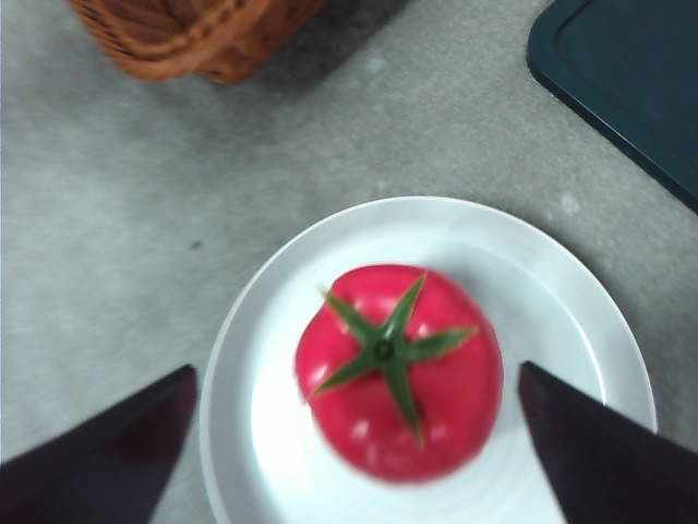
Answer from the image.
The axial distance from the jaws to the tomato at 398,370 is 0.030m.
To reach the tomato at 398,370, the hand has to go right.
